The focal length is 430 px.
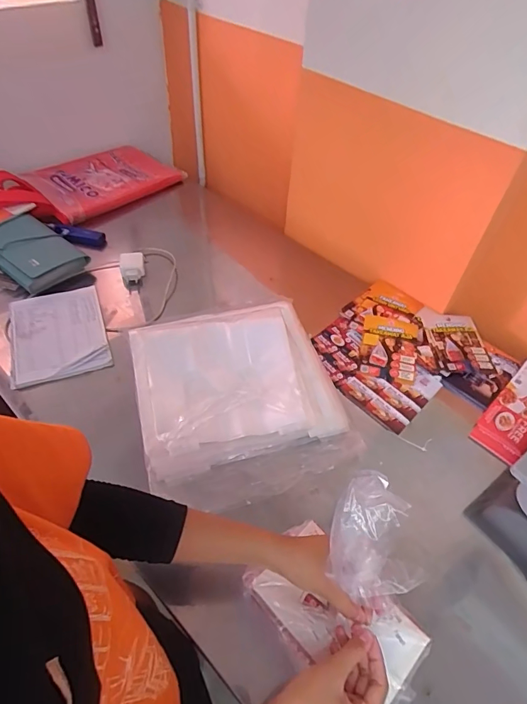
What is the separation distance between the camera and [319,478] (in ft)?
2.072

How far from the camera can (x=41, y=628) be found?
26.2 centimetres

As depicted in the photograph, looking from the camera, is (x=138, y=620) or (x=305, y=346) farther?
(x=305, y=346)

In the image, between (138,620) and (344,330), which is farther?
(344,330)

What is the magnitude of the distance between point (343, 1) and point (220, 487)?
0.972m

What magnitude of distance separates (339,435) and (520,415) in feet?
1.058

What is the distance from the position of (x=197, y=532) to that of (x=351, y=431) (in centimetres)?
33.1

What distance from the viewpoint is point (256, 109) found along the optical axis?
3.771 feet

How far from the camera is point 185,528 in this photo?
1.460 ft

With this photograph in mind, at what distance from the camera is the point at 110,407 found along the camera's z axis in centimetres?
75.8

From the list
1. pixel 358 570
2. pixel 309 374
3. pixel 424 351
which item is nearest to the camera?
pixel 358 570

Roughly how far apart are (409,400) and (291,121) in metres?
0.804

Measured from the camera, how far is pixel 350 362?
794 millimetres

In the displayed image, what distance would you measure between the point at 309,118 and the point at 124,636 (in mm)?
1090

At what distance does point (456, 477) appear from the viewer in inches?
27.00

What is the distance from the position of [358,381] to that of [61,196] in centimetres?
86.5

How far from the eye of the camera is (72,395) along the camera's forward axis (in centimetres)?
74.6

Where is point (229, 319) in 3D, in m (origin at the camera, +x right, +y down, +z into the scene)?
(-0.063, -0.061, 0.798)

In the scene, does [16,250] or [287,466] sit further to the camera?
[16,250]

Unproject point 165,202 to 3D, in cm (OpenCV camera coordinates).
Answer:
(-26.9, -40.8, 116.3)

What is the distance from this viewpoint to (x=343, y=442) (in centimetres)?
68.0

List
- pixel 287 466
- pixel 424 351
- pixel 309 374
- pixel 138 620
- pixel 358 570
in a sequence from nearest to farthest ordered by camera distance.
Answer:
1. pixel 138 620
2. pixel 358 570
3. pixel 287 466
4. pixel 309 374
5. pixel 424 351

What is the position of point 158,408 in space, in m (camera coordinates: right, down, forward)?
(-0.165, 0.089, 0.670)
